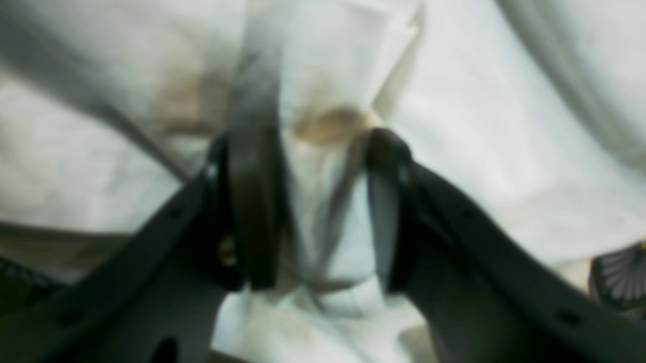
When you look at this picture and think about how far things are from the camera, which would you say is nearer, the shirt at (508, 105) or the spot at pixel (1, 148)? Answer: The spot at pixel (1, 148) is closest.
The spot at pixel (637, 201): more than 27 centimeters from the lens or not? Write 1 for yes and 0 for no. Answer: 0
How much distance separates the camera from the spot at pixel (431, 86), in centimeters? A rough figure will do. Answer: Estimated at 12 centimeters.
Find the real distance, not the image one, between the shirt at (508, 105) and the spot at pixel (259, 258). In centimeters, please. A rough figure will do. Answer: I get 9 centimeters.
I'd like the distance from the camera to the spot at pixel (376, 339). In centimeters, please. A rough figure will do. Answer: 12 centimeters or so.
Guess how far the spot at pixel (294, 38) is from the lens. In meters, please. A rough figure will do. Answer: Estimated at 0.10 meters.
